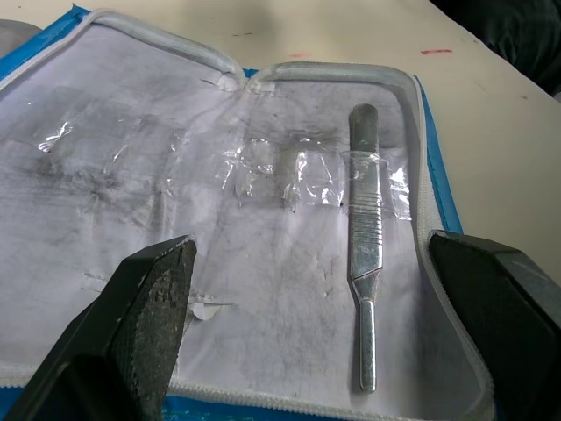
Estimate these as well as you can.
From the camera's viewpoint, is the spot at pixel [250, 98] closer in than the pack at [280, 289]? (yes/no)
no
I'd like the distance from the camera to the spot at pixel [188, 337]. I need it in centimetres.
8.5
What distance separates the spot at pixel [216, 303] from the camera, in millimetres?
91
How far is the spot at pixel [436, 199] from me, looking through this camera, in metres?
0.119
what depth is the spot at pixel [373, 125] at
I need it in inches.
5.7
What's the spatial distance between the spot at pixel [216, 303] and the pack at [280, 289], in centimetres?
1.8
